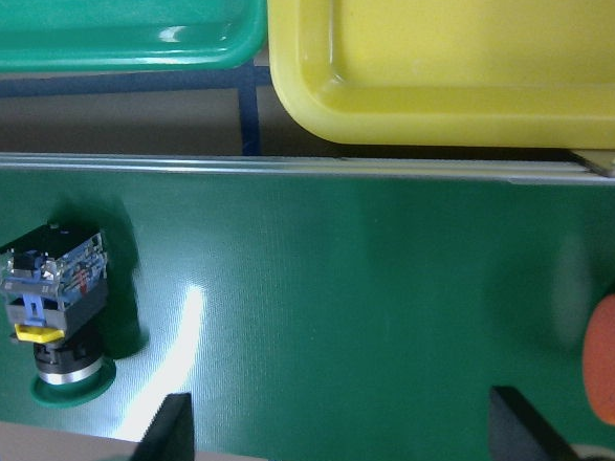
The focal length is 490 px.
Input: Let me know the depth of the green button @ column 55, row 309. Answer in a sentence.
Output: The depth is 8.0 inches.
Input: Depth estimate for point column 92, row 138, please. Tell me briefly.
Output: Roughly 11.0 inches.
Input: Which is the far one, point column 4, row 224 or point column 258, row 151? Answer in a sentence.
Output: I'd go with point column 258, row 151.
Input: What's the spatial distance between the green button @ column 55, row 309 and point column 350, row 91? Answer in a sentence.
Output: They're about 6.5 inches apart.
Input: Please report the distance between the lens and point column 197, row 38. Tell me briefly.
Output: 9.2 inches from the camera.
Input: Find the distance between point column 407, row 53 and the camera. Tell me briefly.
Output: Maybe 9.1 inches.
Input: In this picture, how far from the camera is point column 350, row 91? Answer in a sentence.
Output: Its depth is about 9.2 inches.
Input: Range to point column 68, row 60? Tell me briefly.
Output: Somewhere near 9.3 inches.
